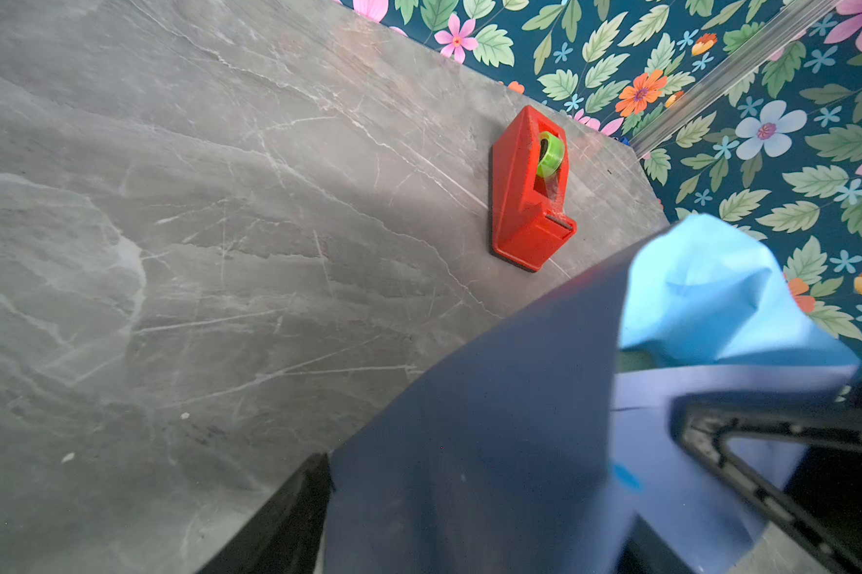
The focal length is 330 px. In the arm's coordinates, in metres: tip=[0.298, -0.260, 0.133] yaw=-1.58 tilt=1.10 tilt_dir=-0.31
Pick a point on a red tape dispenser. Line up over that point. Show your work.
Red tape dispenser: pixel (531, 228)
Spot straight below the gripper: (335, 489)
Gap right in the image ≈ 0.127 m
Gap up in the image ≈ 0.191 m
Image right, in the arm's axes = (cos(yaw), sin(yaw)) = (cos(-1.58), sin(-1.58)) = (-0.009, -1.000)
Image up, in the arm's axes = (-sin(yaw), cos(yaw)) = (1.000, -0.009)
Move = gap right × image right + gap up × image up = 0.127 × (-0.009, -1.000) + 0.191 × (1.000, -0.009) = (0.190, -0.129) m
Target = tip + move = (0.298, -0.260) + (0.190, -0.129) = (0.488, -0.389) m
Length of the move = √(0.190² + (-0.129)²) = 0.230 m
Lined up to begin with (within 0.02 m)? 0.230 ≥ 0.02, so no
